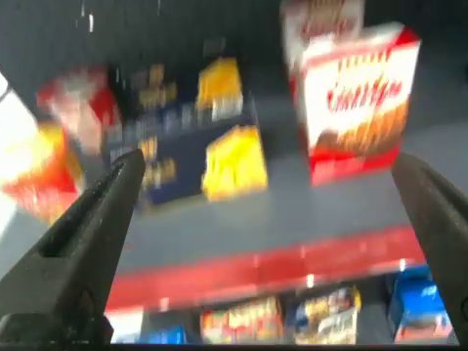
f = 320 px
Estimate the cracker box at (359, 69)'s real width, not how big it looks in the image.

Approximately 10.0 cm.

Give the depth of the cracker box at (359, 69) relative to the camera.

Approximately 27.5 cm.

